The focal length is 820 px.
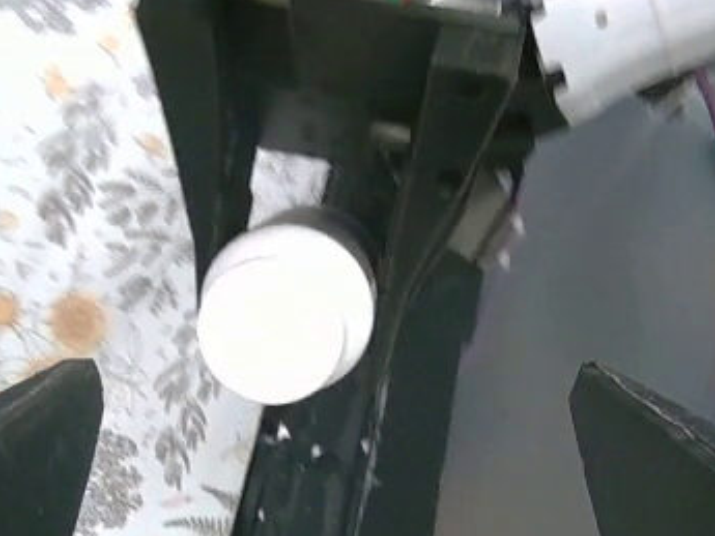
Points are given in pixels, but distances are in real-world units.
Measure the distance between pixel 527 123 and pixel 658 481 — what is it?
1.273 ft

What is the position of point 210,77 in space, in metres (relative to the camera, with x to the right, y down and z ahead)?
(-0.040, -0.052, 0.221)

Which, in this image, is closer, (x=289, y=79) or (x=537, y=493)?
(x=289, y=79)

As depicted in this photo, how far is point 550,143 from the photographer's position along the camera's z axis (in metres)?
0.699

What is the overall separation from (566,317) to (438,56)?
47.0cm

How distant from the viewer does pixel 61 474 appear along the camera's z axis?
0.129m

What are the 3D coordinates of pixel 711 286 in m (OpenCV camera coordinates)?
(0.334, 0.018, 0.769)

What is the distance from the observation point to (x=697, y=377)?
0.711 meters

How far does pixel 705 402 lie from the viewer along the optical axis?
705 mm

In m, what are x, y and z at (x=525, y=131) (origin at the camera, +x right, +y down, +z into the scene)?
(0.099, -0.081, 0.483)

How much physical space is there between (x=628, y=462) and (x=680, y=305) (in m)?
0.659

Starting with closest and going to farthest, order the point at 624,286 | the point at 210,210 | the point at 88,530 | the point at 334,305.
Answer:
the point at 334,305 → the point at 210,210 → the point at 88,530 → the point at 624,286

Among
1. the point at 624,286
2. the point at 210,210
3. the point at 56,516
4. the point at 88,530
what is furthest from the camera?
the point at 624,286

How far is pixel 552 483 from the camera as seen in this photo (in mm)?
574

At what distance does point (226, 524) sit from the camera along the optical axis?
431mm

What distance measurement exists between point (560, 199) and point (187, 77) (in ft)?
1.673

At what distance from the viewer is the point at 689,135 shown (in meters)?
0.836

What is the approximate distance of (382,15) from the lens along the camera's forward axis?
20.9 cm

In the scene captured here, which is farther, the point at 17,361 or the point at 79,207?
the point at 79,207

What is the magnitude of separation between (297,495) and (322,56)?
0.300 meters

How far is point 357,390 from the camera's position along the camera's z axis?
50.8 cm

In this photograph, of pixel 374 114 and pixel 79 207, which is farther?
pixel 79 207

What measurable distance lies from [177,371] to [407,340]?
16.3 cm
